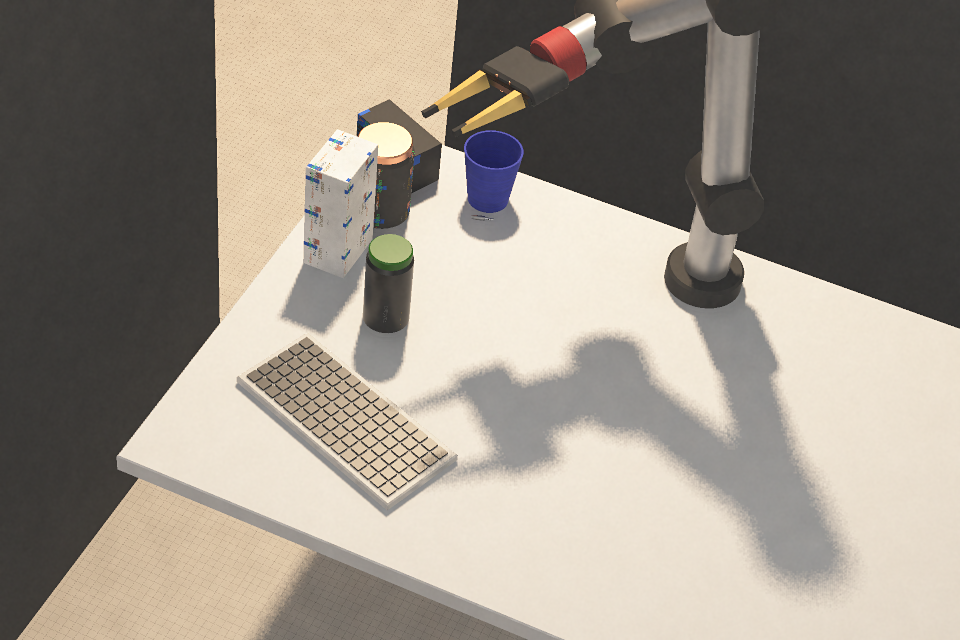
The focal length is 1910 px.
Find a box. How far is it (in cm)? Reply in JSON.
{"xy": [339, 203], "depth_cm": 269.7}
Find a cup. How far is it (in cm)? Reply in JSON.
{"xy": [491, 169], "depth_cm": 284.2}
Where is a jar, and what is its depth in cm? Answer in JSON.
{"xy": [388, 283], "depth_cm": 264.8}
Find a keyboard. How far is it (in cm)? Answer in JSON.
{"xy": [347, 420], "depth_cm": 258.9}
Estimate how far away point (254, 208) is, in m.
3.983
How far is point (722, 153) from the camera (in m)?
2.628
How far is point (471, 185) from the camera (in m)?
2.893
